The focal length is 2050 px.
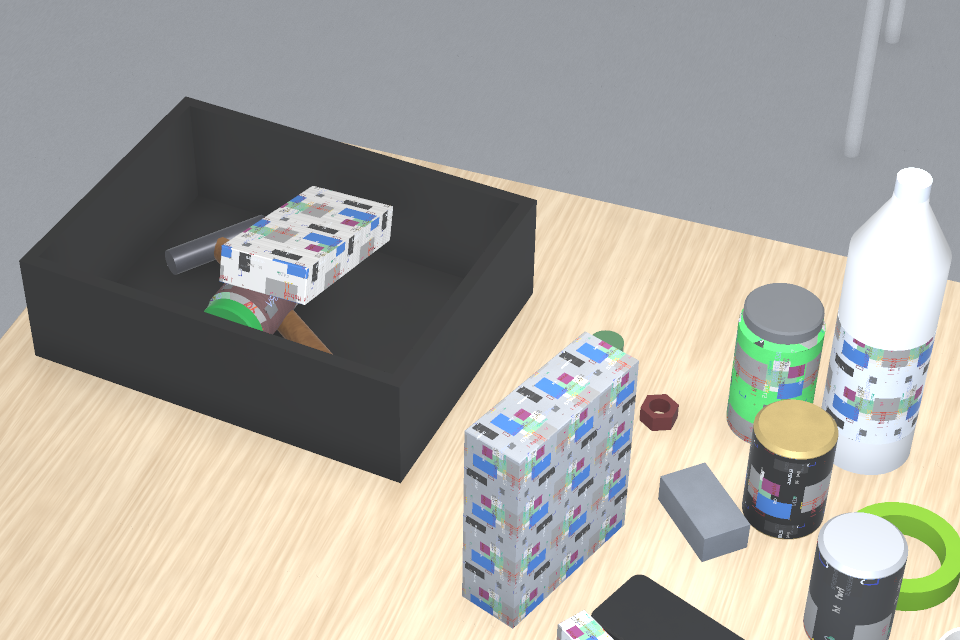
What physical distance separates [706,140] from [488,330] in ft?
5.479

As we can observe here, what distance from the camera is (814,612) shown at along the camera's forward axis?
1.718 m

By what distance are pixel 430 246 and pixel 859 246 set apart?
49.8 cm

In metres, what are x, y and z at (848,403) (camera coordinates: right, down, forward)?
(0.333, 0.076, 1.851)

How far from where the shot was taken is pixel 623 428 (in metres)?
1.747

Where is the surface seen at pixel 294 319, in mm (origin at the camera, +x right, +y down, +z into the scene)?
(-182, 0, 2005)

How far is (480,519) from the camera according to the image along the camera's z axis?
169.5 centimetres

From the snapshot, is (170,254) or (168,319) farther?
(170,254)

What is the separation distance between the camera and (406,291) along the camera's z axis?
81.85 inches

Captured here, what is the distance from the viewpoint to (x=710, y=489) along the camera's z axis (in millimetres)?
1835

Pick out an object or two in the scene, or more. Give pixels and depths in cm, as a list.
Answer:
- box (547,477): 167.0 cm

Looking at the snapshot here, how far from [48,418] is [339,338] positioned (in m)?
0.293

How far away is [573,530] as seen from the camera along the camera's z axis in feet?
5.769

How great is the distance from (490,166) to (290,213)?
1542 mm

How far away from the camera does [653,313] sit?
2064 mm

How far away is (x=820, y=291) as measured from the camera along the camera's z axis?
209.4 centimetres

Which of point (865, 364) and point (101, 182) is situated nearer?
point (865, 364)

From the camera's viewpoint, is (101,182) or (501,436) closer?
(501,436)
